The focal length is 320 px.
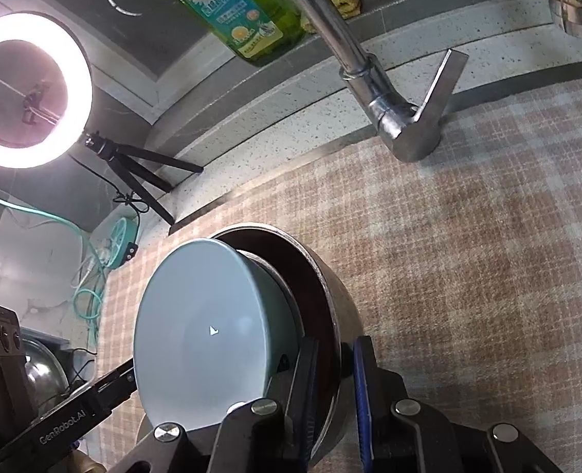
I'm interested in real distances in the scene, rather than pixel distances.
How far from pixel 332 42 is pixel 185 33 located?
0.381m

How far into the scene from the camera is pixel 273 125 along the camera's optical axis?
1.519ft

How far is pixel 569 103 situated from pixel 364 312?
0.258m

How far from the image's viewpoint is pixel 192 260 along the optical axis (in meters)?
0.155

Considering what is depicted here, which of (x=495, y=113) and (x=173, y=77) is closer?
(x=495, y=113)

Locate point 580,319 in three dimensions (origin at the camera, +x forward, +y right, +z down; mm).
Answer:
(130, 177, 48)

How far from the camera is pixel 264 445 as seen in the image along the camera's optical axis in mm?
66

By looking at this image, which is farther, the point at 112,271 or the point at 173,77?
the point at 112,271

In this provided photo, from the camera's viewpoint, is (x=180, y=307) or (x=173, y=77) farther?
(x=173, y=77)

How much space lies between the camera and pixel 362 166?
0.924 ft

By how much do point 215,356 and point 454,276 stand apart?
0.160 meters

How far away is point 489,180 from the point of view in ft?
0.661

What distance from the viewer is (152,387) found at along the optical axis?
0.150m

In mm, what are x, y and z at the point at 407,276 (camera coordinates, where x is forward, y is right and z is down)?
(215, 83, 28)

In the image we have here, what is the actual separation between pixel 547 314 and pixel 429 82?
0.292 metres

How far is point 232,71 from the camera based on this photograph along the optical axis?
1.483 feet

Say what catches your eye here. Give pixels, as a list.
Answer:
- blue bowl [210, 333]

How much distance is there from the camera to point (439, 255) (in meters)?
0.207
